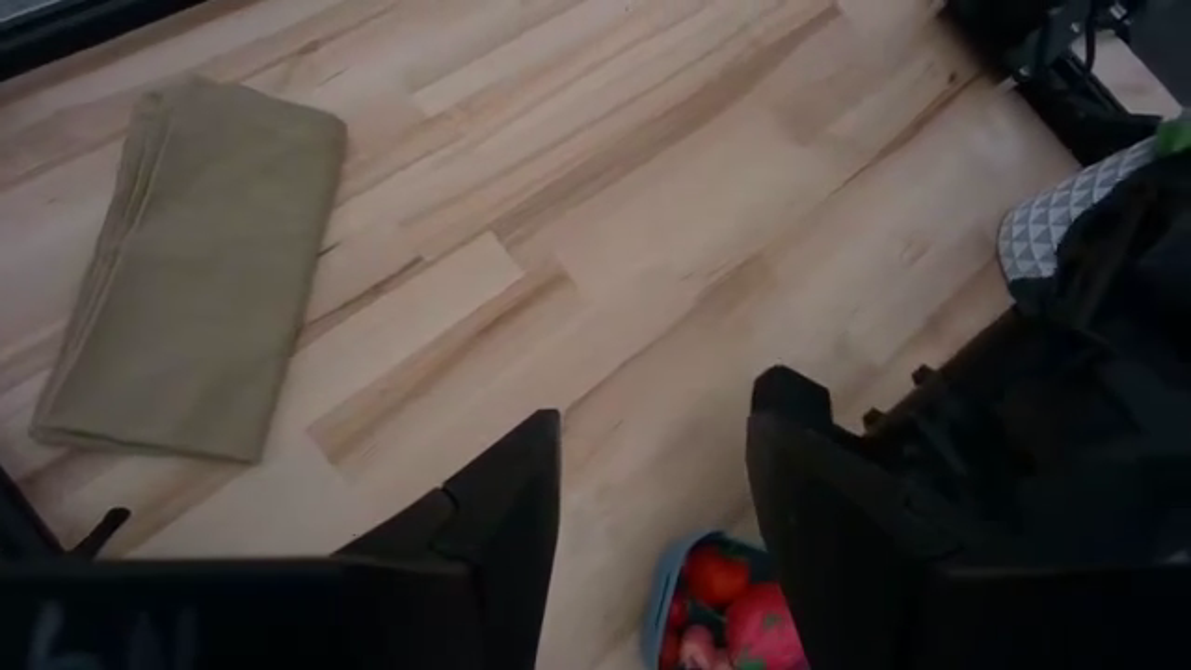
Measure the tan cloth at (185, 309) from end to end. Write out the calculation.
Actual span ~ 23.7 cm
Opposite edges: (142, 450), (253, 91)
Apparent span = sqrt((253 - 142)**2 + (450 - 91)**2) = 376 px
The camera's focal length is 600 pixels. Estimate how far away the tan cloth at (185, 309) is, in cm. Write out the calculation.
Distance = focal length * actual span / apparent span = 600 * 23.7 / 376 = 37.8 cm
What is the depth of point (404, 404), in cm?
39.1
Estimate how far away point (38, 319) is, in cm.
35.1
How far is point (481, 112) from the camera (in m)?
0.46
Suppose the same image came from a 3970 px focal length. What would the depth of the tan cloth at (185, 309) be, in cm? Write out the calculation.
Distance = focal length * actual span / apparent span = 3970 * 23.7 / 376 = 250.2 cm
